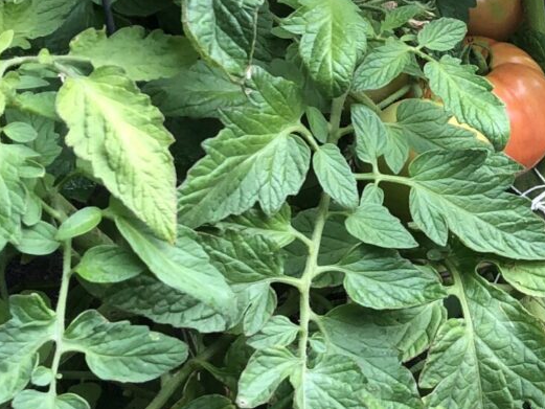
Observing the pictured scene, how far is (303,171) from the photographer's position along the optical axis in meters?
0.52

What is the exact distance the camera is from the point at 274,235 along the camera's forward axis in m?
0.52

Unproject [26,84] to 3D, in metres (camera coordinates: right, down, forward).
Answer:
(-0.13, -0.06, 0.47)

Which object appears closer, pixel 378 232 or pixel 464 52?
pixel 378 232

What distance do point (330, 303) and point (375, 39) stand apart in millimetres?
182

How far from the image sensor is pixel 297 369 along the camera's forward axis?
0.47 metres

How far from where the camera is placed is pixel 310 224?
55 cm

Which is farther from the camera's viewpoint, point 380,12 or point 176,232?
point 380,12

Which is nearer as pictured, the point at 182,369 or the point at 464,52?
the point at 182,369

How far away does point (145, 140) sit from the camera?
1.42 feet

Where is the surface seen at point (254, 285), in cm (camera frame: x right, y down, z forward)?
(-1, 5, 51)

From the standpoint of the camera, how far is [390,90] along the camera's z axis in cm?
66

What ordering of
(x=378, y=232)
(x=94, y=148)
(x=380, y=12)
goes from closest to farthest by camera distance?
(x=94, y=148) < (x=378, y=232) < (x=380, y=12)

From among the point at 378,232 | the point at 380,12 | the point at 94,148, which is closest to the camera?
the point at 94,148

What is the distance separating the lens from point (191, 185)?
49cm

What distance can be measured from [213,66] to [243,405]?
213 mm

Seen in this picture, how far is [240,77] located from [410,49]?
16cm

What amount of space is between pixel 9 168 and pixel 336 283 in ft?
0.68

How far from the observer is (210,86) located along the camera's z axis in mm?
535

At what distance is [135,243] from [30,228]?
0.05m

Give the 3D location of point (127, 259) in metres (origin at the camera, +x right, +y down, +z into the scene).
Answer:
(-0.08, 0.03, 0.46)

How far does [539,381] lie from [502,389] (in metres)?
0.02

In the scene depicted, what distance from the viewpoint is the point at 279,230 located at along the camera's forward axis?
530 millimetres
